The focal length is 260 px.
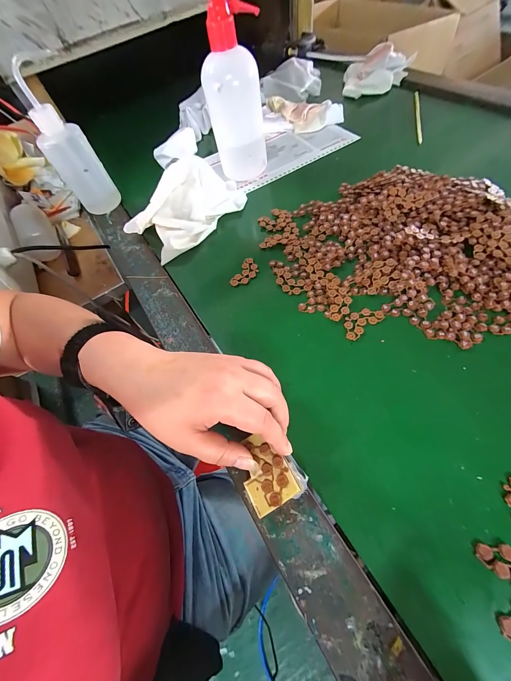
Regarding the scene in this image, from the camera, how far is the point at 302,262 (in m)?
0.322

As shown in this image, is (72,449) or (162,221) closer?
(72,449)

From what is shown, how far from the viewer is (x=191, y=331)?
297 millimetres

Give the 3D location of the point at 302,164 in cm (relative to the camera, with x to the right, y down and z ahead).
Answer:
(8.0, -30.0, 43.6)

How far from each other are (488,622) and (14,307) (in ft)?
1.483

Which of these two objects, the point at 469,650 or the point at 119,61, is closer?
the point at 469,650

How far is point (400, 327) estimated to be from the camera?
10.48 inches

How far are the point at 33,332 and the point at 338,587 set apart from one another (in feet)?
1.057

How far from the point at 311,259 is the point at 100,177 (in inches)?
13.85

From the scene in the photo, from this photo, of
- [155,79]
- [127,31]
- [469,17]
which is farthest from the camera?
[469,17]

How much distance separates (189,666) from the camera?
1.002ft

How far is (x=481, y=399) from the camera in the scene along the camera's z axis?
0.222m

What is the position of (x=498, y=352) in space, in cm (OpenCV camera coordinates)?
(22.6, 1.1, 23.8)

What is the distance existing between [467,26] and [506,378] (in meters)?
1.935

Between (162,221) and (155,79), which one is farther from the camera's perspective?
(155,79)

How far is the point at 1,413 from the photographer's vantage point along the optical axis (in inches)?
6.95

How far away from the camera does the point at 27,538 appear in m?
0.153

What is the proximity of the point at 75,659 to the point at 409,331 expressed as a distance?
13.25 inches

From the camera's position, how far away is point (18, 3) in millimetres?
430

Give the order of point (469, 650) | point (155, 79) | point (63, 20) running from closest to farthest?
point (469, 650), point (63, 20), point (155, 79)

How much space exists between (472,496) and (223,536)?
0.294m

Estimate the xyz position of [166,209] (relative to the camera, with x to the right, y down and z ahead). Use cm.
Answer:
(-13.1, -19.3, 37.6)

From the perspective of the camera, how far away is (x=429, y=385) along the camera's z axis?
0.773 ft
